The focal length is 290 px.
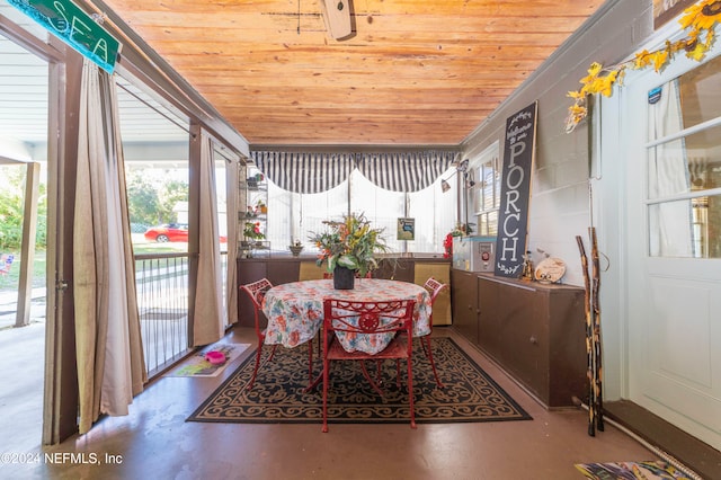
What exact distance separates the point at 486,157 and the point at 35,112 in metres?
5.27

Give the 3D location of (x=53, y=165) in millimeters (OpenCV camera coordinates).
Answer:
(-1777, -434, 1676)

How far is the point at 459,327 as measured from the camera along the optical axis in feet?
12.2

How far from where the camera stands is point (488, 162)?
3.72 meters

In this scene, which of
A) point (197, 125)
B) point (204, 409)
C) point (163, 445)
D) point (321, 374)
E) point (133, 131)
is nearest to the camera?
point (163, 445)

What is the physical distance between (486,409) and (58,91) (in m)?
3.37

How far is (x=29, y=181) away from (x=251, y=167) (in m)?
2.75

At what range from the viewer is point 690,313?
5.42 ft

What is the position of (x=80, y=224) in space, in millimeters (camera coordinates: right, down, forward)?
(-1657, -90, 1714)

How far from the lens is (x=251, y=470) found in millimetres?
1513

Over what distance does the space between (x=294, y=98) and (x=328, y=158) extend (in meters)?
1.53

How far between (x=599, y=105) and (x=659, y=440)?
2118 millimetres

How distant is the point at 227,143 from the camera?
3777mm

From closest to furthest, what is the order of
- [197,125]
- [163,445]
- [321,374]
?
[163,445]
[321,374]
[197,125]

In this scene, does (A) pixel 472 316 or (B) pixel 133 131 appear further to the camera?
(B) pixel 133 131

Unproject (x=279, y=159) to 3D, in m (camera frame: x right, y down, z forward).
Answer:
(-1.27, -1.27, 4.55)

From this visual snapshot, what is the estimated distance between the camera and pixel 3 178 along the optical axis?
3.52 m

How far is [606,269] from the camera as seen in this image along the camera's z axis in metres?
2.00

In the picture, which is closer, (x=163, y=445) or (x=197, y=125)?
(x=163, y=445)

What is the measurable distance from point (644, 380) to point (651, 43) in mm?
2100

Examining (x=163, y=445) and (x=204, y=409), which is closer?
(x=163, y=445)

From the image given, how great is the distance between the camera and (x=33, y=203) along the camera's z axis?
3.76m

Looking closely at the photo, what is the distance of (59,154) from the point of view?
1.68 meters
